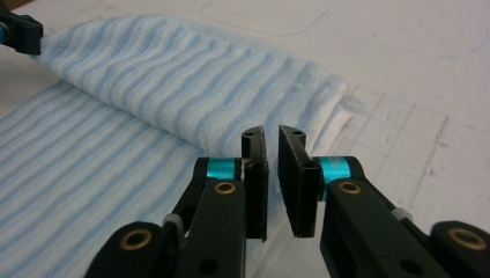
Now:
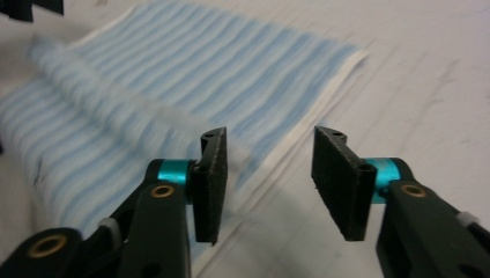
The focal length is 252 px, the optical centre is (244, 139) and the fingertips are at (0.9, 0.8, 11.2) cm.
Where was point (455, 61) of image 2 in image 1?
[447, 119]
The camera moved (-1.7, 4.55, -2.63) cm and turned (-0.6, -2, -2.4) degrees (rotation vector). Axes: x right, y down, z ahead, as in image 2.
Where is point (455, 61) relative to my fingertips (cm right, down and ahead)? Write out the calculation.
Same point in image 1: (447, 119)
Lens distortion: small
Without the rotation = (447, 119) rotated by (0.6, 2, 2.4) degrees = (463, 125)
Shift in y = 125 - 61 = 64 px
Pixels from centre = 125 - 139 = -14 px
Depth = (focal length · move down - pixels from centre · move ahead) / shift = (252 · 4.55 - (-14) · (-2.63)) / 64 = (1146.6 - 36.82) / 64 = 1109.78 / 64 = 17.3 cm
Right of the camera ≈ 14.7 cm
Down from the camera ≈ -5.4 cm
Offset = (right, down, depth) - fingertips = (14.7, -5.4, 17.3) - (0.9, 0.8, 11.2) = (13.8, -6.2, 6.1) cm
Would closing now pinch that exact spot? no
